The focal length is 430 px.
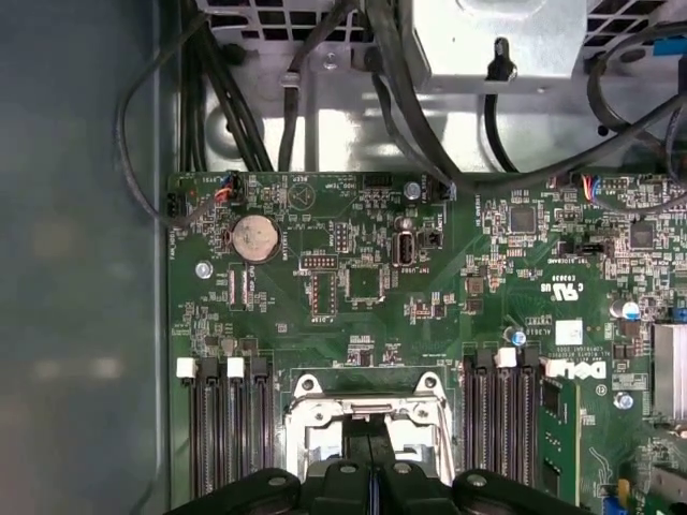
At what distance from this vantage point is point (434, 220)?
0.643ft

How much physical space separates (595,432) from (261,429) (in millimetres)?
156

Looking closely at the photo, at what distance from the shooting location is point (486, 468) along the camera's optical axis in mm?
195

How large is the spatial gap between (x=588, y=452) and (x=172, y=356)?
0.652 feet

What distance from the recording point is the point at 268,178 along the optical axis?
0.634 feet

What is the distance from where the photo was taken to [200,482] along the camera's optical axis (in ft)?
0.62

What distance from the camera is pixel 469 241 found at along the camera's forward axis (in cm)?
19.7

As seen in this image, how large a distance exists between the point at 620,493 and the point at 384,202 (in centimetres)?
17.2

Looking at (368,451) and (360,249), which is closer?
(368,451)

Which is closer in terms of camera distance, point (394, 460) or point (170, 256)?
point (394, 460)

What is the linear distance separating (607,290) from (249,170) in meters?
0.18

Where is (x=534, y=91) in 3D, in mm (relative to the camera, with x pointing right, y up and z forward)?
(56, 50, 124)

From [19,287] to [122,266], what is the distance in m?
0.05

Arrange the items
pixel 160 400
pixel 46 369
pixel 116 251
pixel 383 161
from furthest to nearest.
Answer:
1. pixel 383 161
2. pixel 160 400
3. pixel 116 251
4. pixel 46 369

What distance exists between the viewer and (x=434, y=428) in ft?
0.62

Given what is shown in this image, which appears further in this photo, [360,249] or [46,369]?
[360,249]

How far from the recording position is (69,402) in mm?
121

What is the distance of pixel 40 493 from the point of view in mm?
108

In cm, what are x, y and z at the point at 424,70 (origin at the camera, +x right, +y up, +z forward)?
(2.3, 5.3, 11.6)

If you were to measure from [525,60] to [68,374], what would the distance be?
0.15 m

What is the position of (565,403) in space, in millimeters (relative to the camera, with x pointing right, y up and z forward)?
(91, -58, 172)

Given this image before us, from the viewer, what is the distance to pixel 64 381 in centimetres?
11.9

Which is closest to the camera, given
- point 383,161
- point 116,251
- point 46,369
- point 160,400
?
point 46,369
